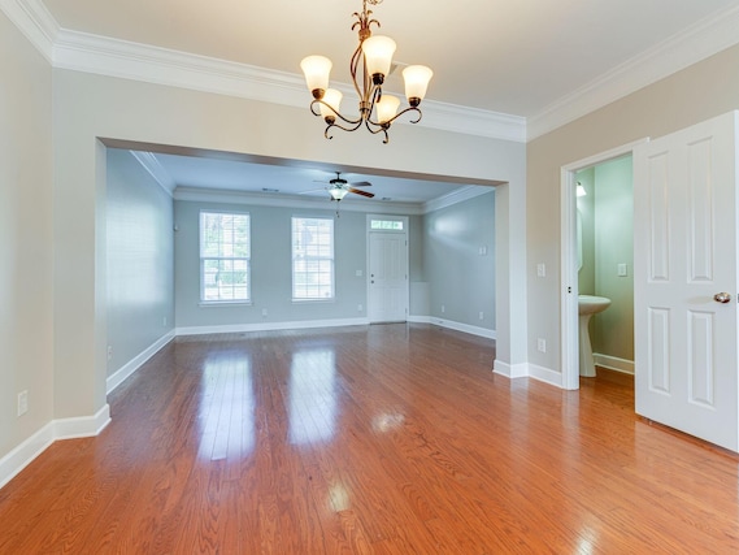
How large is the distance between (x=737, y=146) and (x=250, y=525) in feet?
10.7

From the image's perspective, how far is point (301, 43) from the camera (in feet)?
7.86

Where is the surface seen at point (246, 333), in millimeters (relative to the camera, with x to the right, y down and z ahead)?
(-2286, 1033, 6399)

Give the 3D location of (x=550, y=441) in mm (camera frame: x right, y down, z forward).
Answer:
(1169, 1061, 2277)

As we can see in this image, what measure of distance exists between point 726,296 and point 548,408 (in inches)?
54.0

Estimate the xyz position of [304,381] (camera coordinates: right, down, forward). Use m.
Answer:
(-0.66, 1.06, 3.53)

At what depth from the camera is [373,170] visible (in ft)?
10.5

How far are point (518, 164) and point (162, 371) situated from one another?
4.54 m

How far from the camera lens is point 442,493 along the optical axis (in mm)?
1705

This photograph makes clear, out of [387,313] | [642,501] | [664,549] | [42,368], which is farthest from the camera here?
[387,313]

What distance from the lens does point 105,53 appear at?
2379 millimetres

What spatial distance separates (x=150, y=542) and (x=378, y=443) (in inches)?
49.3

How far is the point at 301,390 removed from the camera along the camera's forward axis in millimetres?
3251

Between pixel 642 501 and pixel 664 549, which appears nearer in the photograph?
pixel 664 549

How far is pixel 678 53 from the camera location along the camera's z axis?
2.44 m

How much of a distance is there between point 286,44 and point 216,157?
1.04m

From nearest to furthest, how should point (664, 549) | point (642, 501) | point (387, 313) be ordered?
point (664, 549) → point (642, 501) → point (387, 313)

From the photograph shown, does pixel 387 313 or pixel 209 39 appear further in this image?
pixel 387 313

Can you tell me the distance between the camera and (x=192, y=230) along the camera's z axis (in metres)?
6.26

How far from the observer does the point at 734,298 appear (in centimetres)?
207

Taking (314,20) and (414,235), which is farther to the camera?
(414,235)

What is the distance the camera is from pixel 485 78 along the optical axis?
9.46ft

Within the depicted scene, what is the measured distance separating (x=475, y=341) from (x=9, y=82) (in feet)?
18.9
